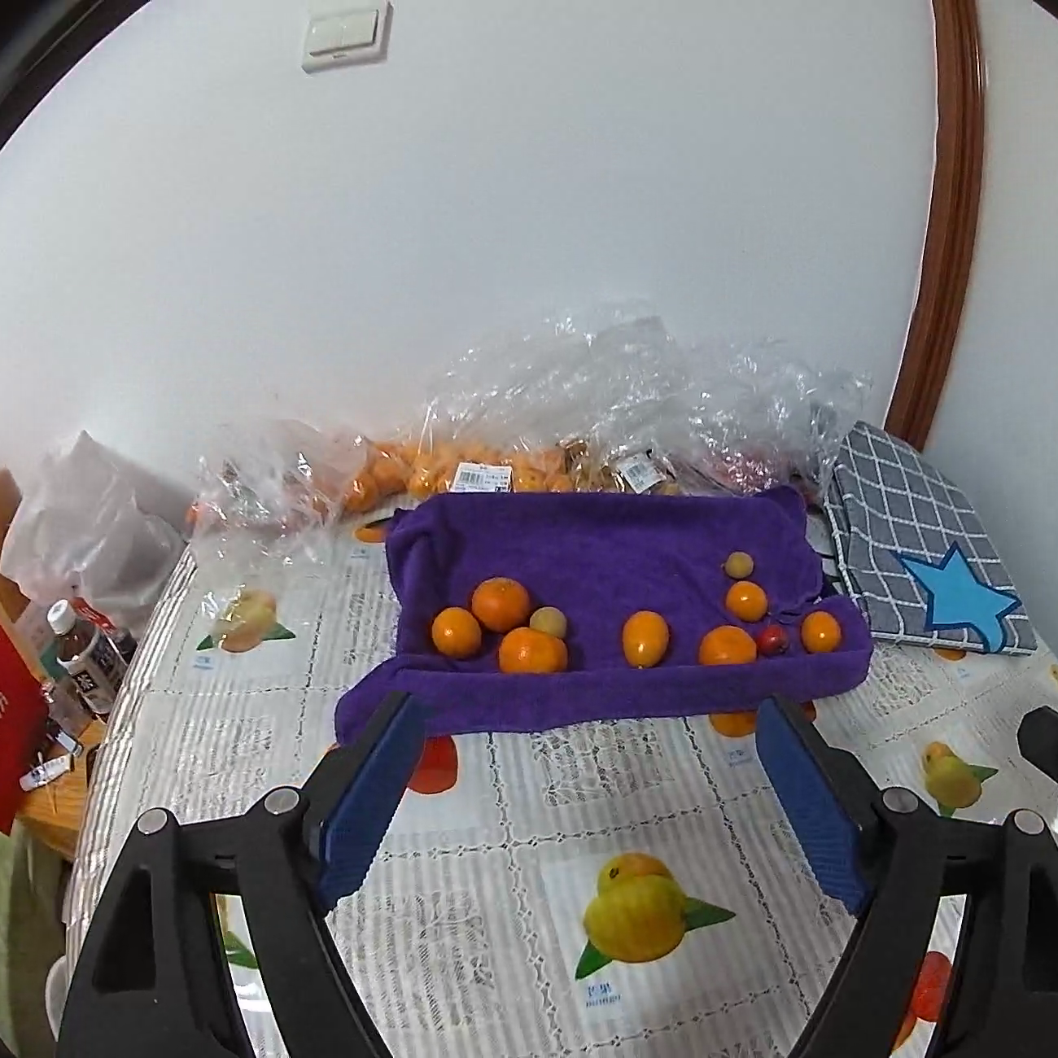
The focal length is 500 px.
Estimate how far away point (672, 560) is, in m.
0.431
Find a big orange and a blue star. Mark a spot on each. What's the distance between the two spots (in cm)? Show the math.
Big orange: pixel (501, 604), depth ≈ 34.0 cm
Blue star: pixel (963, 601), depth ≈ 40.0 cm
Difference across the image ≈ 43.4 cm
Depth difference = 40.0 − 34.0 = 6.0 cm
Total distance = √(difference across the image² + depth difference²) = √(43.4² + 6.0²) = 43.8 cm
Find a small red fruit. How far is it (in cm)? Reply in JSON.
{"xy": [772, 640], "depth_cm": 34.2}
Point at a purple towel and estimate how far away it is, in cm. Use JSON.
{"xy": [596, 556], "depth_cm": 43.5}
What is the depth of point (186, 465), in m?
0.478
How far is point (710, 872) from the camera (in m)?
0.231
